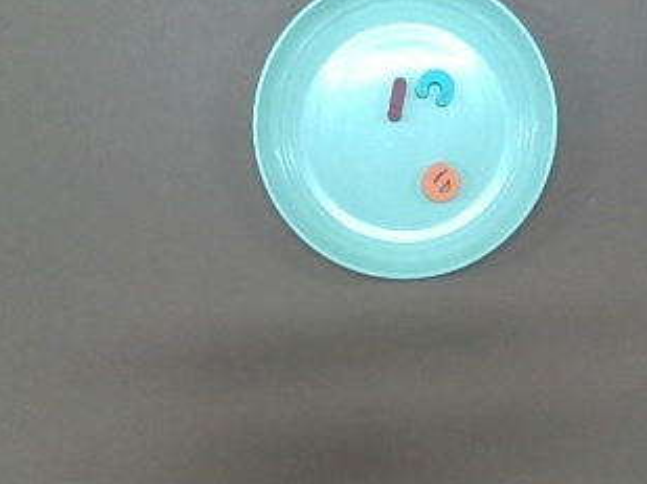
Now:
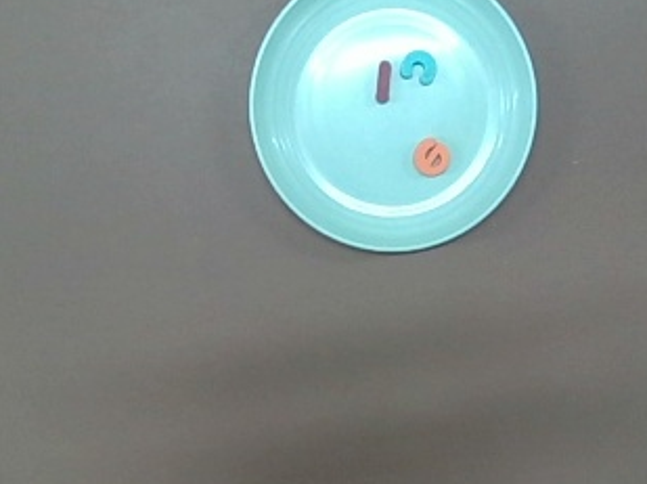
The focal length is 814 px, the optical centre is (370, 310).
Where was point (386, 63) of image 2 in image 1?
[401, 80]
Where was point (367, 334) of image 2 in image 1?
[357, 361]
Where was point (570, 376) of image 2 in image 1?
[567, 423]
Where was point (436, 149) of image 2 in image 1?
[447, 174]
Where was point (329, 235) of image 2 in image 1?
[328, 257]
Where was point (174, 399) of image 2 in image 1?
[151, 410]
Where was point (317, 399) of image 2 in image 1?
[299, 423]
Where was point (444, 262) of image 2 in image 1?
[445, 294]
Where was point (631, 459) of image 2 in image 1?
out of view
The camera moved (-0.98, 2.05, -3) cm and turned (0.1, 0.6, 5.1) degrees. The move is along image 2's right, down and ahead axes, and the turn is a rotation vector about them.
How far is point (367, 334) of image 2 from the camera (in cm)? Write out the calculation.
Same point in image 1: (357, 361)
Lens distortion: small
Corrected for the turn = (357, 361) rotated by (-0.1, -0.6, -5.1) degrees = (353, 364)
Disparity in y = 364 - 334 = 30 px
Pixels from centre = 364 - 310 = 54 px
Depth = (focal length * move down - pixels from centre * move ahead) / disparity = (814 * 2.05 - 54 * (-3)) / 30 = (1668.7 - (-162)) / 30 = 1830.7 / 30 = 61.0 cm
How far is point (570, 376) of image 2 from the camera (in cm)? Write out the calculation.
Same point in image 1: (567, 423)
Lens distortion: small
Corrected for the turn = (567, 423) rotated by (-0.1, -0.6, -5.1) degrees = (567, 407)
Disparity in y = 407 - 376 = 31 px
Pixels from centre = 407 - 310 = 97 px
Depth = (focal length * move down - pixels from centre * move ahead) / disparity = (814 * 2.05 - 97 * (-3)) / 31 = (1668.7 - (-291)) / 31 = 1959.7 / 31 = 63.2 cm
